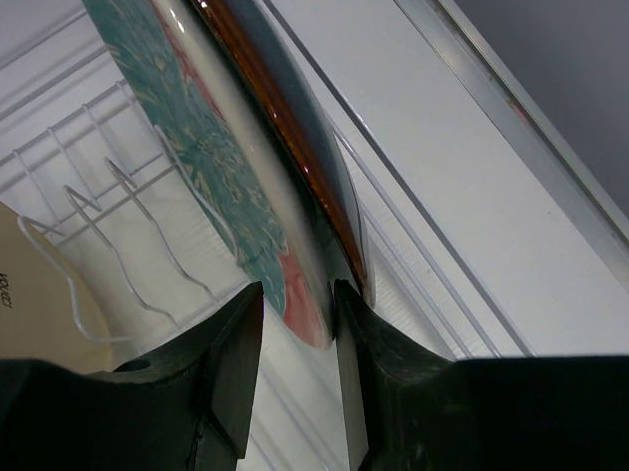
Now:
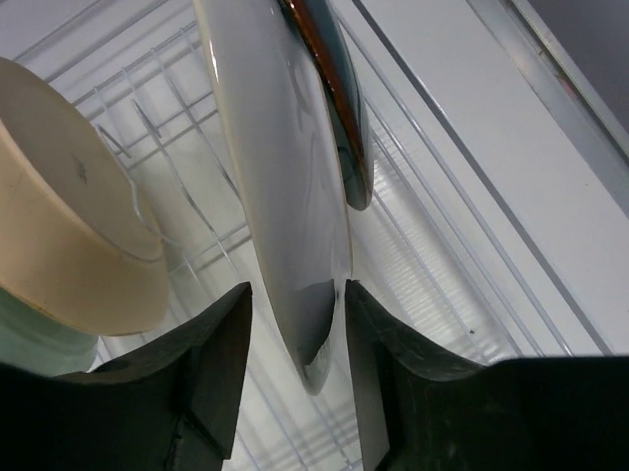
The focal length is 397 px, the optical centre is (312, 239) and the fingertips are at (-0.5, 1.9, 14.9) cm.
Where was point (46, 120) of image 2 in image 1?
out of view
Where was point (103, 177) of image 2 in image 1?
[33, 282]
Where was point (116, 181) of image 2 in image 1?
[50, 278]
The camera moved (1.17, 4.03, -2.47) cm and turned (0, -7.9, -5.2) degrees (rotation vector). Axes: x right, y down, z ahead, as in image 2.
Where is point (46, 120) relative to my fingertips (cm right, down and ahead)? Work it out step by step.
Match in image 1: out of view, so can't triangulate
Depth ≈ 20.8 cm
Right of the camera ≈ -14.1 cm
Down from the camera ≈ -6.4 cm
From the fingertips = (right, down, depth) − fingertips = (-14.1, -6.4, 20.8) − (-0.5, 1.9, 14.9) = (-13.6, -8.3, 5.9) cm
Between the fingers? no
